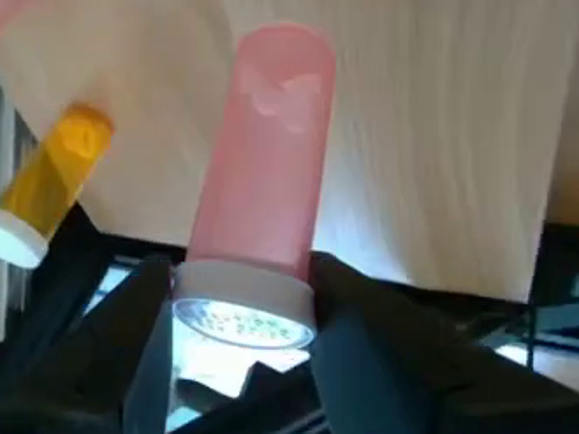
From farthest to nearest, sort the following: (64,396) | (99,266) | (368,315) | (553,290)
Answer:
(99,266)
(553,290)
(368,315)
(64,396)

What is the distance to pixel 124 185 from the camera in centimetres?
24.1

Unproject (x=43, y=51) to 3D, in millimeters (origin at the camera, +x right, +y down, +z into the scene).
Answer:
(-86, -58, 187)

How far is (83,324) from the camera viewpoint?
0.241 feet

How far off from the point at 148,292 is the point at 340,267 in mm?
34

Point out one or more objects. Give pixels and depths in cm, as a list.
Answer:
- orange bottle [266,151]: 10.8 cm

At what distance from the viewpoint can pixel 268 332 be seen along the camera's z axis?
0.324 feet

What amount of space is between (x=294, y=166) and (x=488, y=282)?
5.76 inches

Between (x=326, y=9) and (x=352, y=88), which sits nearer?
(x=326, y=9)

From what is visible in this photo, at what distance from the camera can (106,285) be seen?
11.61 inches

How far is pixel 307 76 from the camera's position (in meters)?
0.117

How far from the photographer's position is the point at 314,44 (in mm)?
121

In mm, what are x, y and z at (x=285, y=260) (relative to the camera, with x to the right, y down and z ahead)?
(-1, 7, 100)

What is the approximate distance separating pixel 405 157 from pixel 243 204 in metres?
0.097

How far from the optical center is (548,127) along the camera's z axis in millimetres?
164

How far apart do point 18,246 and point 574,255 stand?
0.688 feet

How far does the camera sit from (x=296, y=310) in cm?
9.6

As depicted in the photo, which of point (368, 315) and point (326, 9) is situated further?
point (326, 9)
